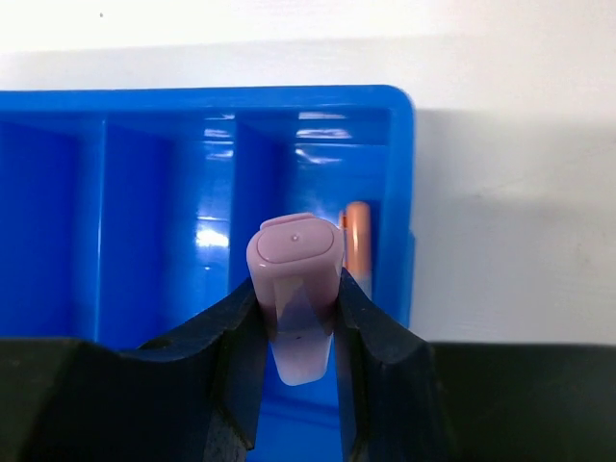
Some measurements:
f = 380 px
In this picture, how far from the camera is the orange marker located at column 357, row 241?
Around 0.218 m.

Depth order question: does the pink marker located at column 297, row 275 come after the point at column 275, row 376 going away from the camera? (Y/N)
N.

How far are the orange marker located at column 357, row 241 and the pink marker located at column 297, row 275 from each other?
Around 0.119 m.

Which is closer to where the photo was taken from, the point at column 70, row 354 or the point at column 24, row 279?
The point at column 70, row 354.

